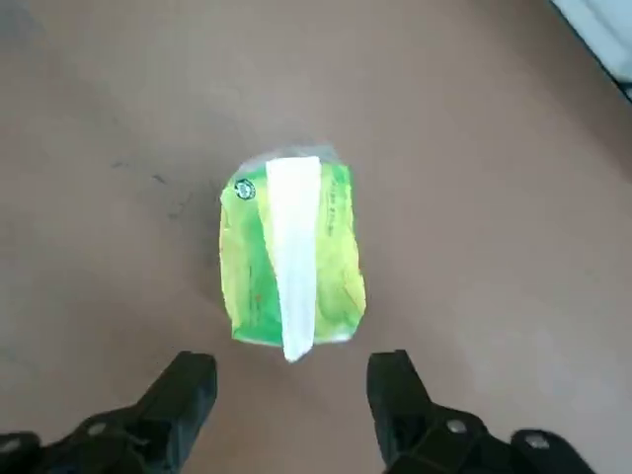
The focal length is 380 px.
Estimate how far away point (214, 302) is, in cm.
32.3
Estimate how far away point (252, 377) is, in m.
0.337
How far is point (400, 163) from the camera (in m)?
0.318
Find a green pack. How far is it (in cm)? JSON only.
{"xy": [292, 283], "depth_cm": 25.8}
